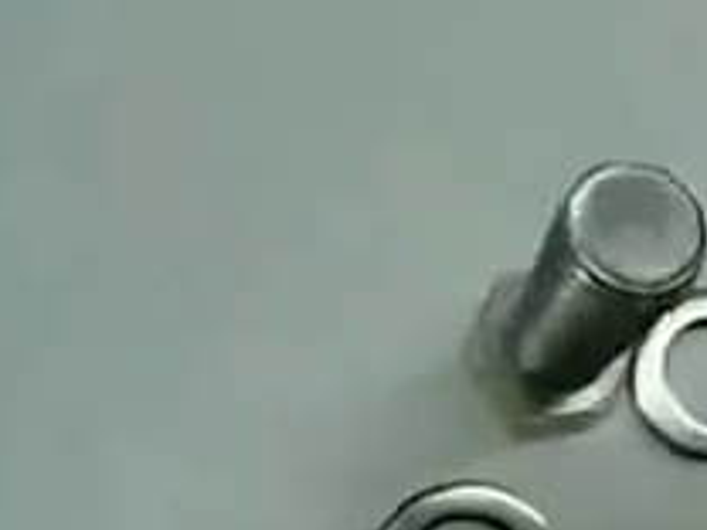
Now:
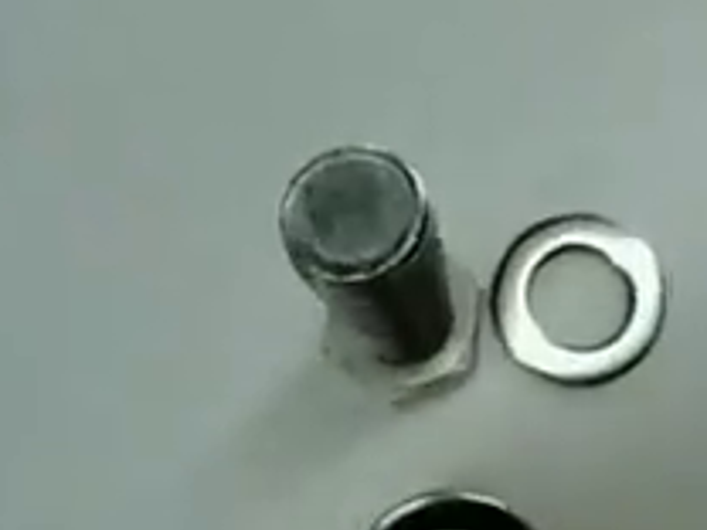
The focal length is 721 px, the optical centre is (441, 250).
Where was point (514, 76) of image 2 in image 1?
[697, 145]
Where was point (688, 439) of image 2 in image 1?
out of view
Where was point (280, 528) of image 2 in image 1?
[358, 520]
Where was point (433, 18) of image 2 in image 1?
[632, 65]
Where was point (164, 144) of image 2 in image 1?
[336, 97]
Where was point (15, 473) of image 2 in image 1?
[70, 382]
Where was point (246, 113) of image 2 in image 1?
[429, 95]
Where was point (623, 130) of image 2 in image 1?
out of view
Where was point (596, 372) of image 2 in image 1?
out of view
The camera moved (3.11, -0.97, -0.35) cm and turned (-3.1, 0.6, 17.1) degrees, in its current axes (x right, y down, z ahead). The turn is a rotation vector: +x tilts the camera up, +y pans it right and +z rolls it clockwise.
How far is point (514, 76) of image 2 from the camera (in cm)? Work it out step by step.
Match in image 1: (697, 145)
Lens distortion: too large to triangulate
Depth by eye ≈ 16.7 cm
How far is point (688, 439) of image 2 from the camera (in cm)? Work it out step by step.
Match in image 1: out of view, so can't triangulate
Depth by eye ≈ 14.0 cm
